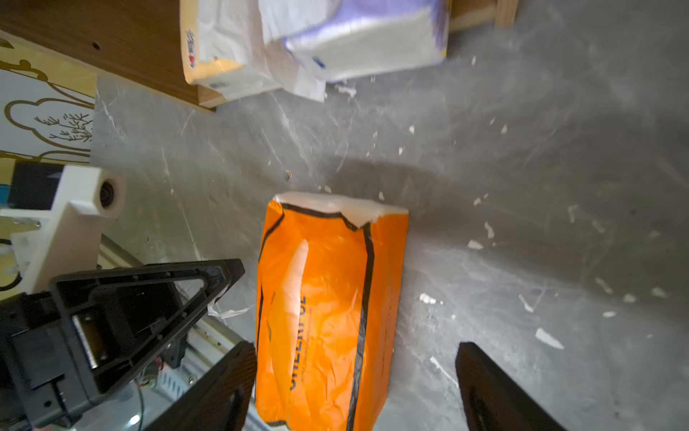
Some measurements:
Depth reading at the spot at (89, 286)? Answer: 13.7 centimetres
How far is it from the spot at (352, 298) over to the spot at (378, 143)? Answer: 12.6 centimetres
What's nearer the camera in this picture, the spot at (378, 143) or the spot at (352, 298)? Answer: the spot at (352, 298)
